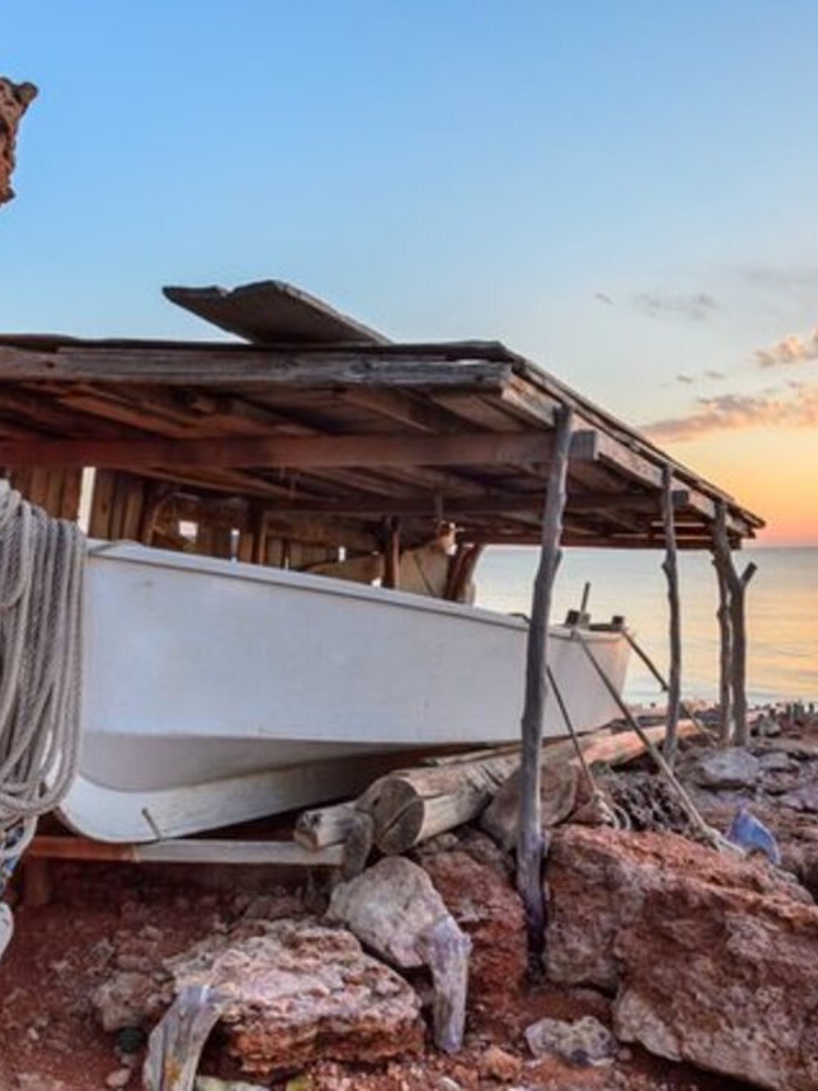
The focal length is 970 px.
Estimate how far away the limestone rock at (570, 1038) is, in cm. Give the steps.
Edge pixels: (524, 1041), (615, 1041)
True size ≈ 35.3 cm
Apparent size = 615 − 524 = 91 px
Distance = focal length × true size ÷ apparent size = 970 × 35.3 ÷ 91 = 376.3 cm
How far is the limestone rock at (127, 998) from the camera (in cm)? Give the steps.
Edge pixels: (91, 999), (170, 999)
True size ≈ 29.8 cm
Apparent size = 170 − 91 = 79 px
Distance = focal length × true size ÷ apparent size = 970 × 29.8 ÷ 79 = 365.9 cm
